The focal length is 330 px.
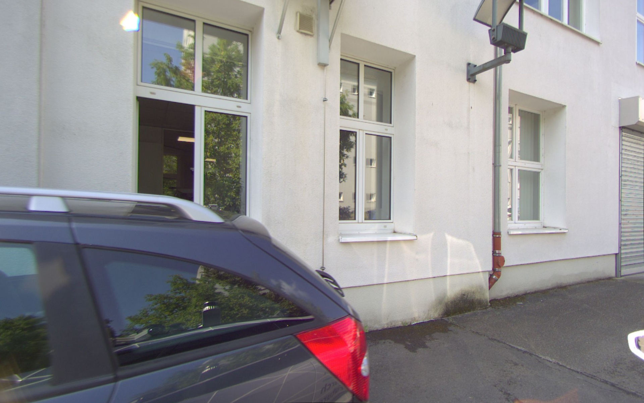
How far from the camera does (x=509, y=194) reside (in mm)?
5355

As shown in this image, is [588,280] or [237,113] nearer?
[237,113]

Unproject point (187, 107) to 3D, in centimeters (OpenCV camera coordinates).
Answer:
(-126, -85, 303)

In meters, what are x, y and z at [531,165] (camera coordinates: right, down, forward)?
(4.10, -0.73, 6.56)

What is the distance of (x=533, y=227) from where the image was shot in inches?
256

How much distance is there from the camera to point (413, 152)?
547 centimetres

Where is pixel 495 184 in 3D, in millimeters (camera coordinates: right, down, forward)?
(2690, -290, 5198)

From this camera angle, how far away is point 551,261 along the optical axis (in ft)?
20.7

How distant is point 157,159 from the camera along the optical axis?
285 centimetres

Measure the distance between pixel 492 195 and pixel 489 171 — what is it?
1.19 feet

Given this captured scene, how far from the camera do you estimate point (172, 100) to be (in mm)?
2990

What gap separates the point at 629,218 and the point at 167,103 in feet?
33.0

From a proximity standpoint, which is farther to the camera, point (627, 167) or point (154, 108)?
point (627, 167)

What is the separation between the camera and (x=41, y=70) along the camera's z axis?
99.7 inches

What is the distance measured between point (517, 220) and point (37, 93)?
6.29 m

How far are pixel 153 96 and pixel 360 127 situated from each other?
2226 millimetres

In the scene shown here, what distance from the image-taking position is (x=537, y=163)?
6.72m

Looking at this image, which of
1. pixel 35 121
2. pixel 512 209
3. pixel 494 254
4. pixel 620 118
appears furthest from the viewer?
pixel 620 118

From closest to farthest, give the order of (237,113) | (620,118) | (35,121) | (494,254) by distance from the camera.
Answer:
(35,121)
(237,113)
(494,254)
(620,118)

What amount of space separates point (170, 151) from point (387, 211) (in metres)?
2.52

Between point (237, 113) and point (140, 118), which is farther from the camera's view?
point (237, 113)

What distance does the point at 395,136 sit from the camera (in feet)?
15.5

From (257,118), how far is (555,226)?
6573 millimetres
